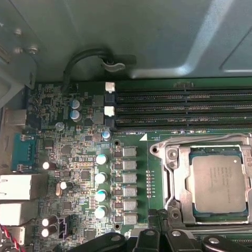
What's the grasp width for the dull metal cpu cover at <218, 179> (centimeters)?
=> 4.3 centimeters.
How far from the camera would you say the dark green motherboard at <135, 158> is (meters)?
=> 0.172 meters.
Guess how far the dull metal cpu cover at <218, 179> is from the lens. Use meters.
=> 0.161 meters.
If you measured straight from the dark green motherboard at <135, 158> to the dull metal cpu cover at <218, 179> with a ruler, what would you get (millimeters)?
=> 66 millimeters.
